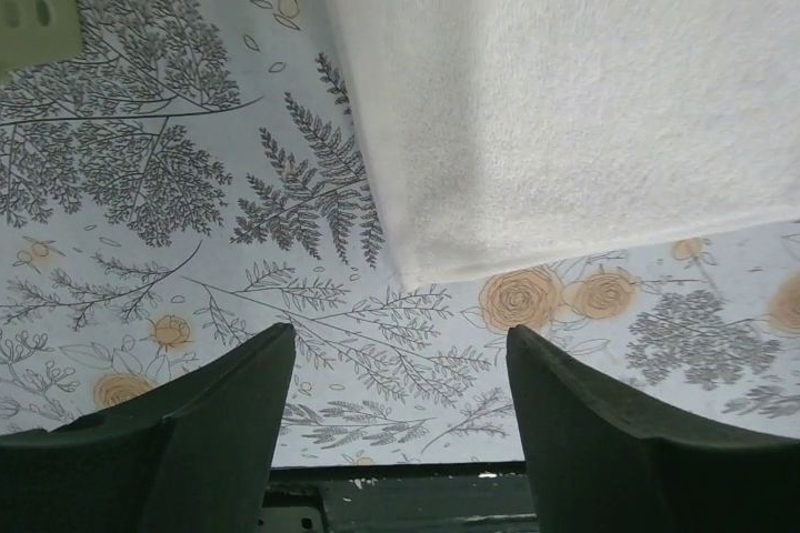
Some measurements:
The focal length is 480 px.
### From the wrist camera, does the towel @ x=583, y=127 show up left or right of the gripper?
Right.

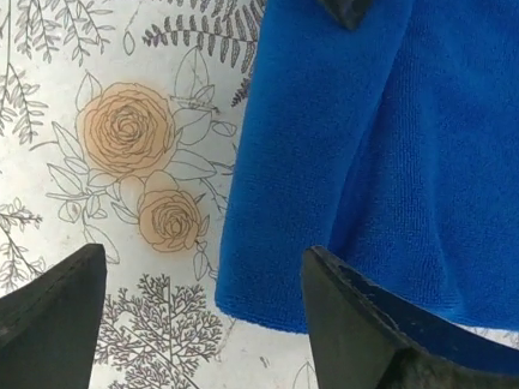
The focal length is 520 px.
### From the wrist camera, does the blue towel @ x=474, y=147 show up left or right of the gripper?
Right.

